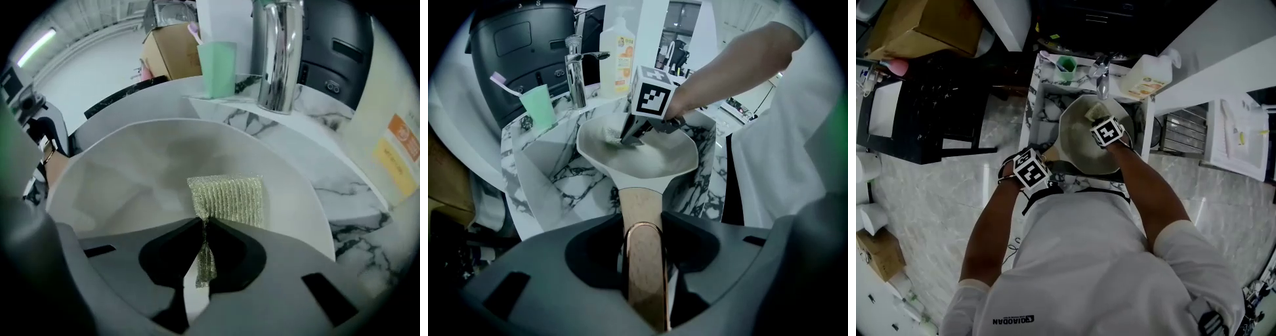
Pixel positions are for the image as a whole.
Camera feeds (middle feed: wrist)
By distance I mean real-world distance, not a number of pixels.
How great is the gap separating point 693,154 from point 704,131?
0.404 feet

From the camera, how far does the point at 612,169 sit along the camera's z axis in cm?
14.0

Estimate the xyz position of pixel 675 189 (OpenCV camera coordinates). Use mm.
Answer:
(101, 64, 261)

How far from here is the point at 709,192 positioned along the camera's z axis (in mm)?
105

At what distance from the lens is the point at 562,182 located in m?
0.25

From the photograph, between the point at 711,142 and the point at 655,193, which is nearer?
the point at 655,193

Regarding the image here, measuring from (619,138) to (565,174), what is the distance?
20.1cm

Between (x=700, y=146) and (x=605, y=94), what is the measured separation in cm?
36.1

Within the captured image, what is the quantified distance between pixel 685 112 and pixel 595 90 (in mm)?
316

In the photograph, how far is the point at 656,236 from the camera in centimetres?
8.2

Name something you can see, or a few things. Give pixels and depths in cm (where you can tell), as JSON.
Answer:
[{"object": "detergent bottle", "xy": [619, 46]}, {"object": "greenish mesh scrubber", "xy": [613, 134]}, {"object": "chrome tap", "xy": [575, 71]}, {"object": "pale cream pan", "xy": [651, 154], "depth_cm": 34.0}, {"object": "green cup", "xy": [536, 105]}]

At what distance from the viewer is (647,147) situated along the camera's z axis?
35.9cm

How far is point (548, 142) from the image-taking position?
0.651 feet

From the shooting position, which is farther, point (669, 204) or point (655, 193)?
point (669, 204)

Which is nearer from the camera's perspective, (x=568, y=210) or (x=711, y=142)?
(x=711, y=142)

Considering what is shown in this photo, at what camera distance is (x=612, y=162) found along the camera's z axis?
0.30m

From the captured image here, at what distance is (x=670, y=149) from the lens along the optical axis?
32.9cm

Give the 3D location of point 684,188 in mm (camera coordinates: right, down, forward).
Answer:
(100, 50, 203)
